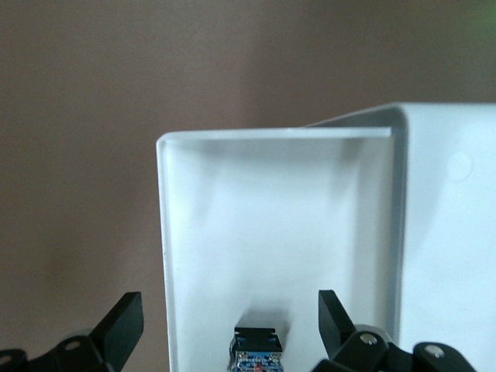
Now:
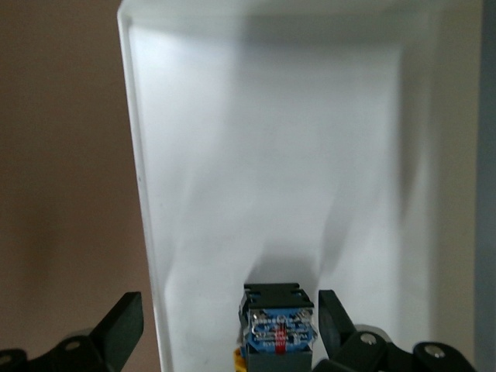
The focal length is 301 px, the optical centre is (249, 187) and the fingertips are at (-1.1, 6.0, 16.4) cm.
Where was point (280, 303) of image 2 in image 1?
[259, 347]
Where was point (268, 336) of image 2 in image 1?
[249, 370]
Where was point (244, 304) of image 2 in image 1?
[233, 345]
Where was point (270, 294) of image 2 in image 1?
[253, 338]
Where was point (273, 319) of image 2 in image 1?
[253, 359]
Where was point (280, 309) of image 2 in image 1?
[258, 352]
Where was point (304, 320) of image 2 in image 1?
[275, 360]
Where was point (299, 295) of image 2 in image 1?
[274, 340]
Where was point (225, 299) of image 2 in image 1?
[220, 337]
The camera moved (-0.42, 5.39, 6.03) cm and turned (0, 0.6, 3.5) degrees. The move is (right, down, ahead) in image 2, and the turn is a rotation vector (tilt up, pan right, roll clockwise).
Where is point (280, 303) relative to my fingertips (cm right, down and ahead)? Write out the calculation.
Match in image 1: (259, 347)
Lens distortion: small
Without the rotation = (259, 347) rotated by (0, -0.6, -3.5) degrees = (266, 346)
Parallax in y = 346 − 303 = 43 px
Pixels from centre = 346 − 187 = 159 px
Depth = (focal length × move down − pixels from centre × move ahead) ÷ parallax = (301 × 5.39 − 159 × 6.03) ÷ 43 = (1622.39 − 958.77) ÷ 43 = 663.62 ÷ 43 = 15.4 cm
Right of the camera = (x − centre x) × depth ÷ focal length = (280 − 249) × 15.4 ÷ 301 = 1.6 cm
Down from the camera = (y − centre y) × depth ÷ focal length = (303 − 187) × 15.4 ÷ 301 = 5.9 cm
Offset = (right, down, depth) − fingertips = (1.6, 5.9, 15.4) − (-1.1, 6.0, 16.4) = (2.7, -0.1, -1.0) cm
Would the fingertips close on that exact spot? maybe
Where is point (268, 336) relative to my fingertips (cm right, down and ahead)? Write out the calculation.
Match in image 1: (249, 370)
Lens distortion: small
Without the rotation = (249, 370) rotated by (0, -0.6, -3.5) degrees = (257, 370)
Parallax in y = 370 − 336 = 34 px
Pixels from centre = 370 − 187 = 183 px
Depth = (focal length × move down − pixels from centre × move ahead) ÷ parallax = (301 × 5.39 − 183 × 6.03) ÷ 34 = (1622.39 − 1103.49) ÷ 34 = 518.9 ÷ 34 = 15.3 cm
Right of the camera = (x − centre x) × depth ÷ focal length = (268 − 249) × 15.3 ÷ 301 = 1.0 cm
Down from the camera = (y − centre y) × depth ÷ focal length = (336 − 187) × 15.3 ÷ 301 = 7.6 cm
Offset = (right, down, depth) − fingertips = (1.0, 7.6, 15.3) − (-1.1, 6.0, 16.4) = (2.1, 1.6, -1.1) cm
Would the fingertips close on that exact spot? maybe
